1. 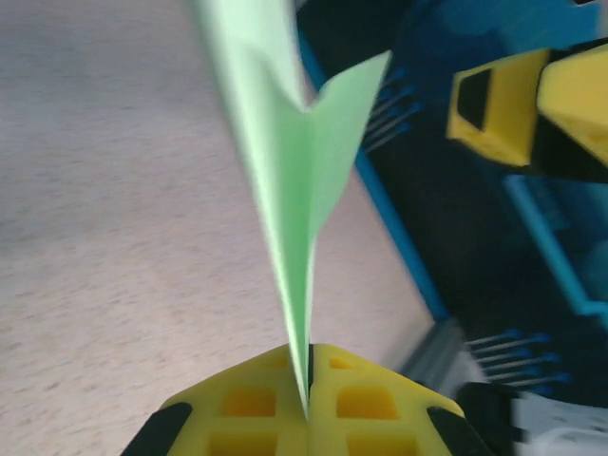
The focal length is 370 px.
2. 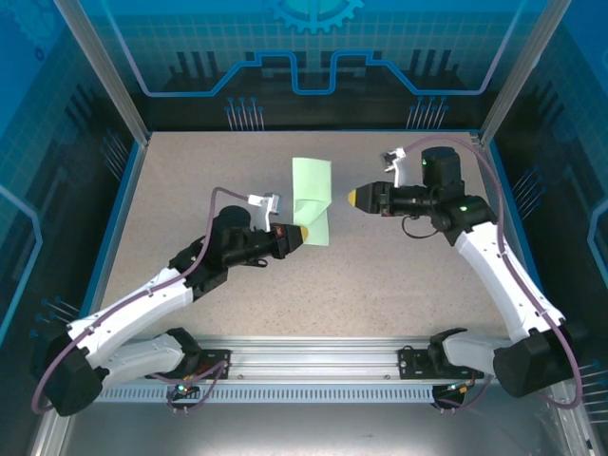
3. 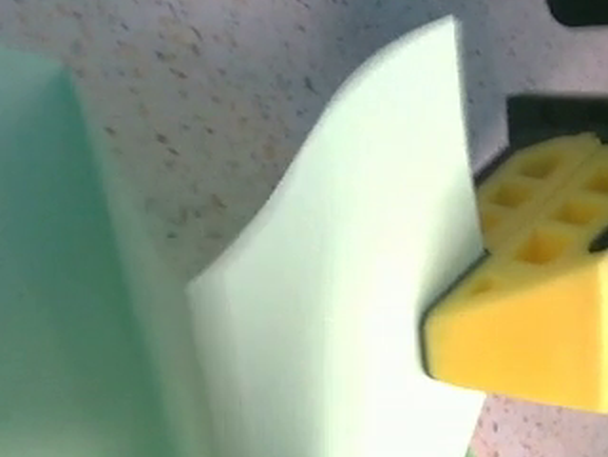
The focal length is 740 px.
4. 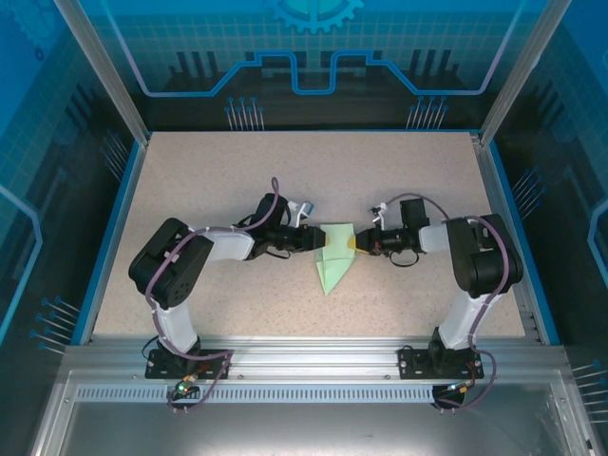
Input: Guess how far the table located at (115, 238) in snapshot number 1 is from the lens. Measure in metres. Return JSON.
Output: {"answer_m": 0.320}
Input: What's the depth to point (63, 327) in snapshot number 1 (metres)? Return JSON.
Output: {"answer_m": 0.266}
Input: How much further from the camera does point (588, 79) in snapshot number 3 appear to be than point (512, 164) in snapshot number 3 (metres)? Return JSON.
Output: {"answer_m": 0.224}
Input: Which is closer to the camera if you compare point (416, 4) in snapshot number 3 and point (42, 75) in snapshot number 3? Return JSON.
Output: {"answer": "point (42, 75) in snapshot number 3"}
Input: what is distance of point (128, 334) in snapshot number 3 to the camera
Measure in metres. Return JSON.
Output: {"answer_m": 0.147}
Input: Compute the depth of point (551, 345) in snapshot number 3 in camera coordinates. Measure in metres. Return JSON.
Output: {"answer_m": 0.138}
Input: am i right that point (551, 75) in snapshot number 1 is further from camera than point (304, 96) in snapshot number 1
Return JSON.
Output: {"answer": false}
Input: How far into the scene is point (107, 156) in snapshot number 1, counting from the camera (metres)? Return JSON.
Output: {"answer_m": 0.346}
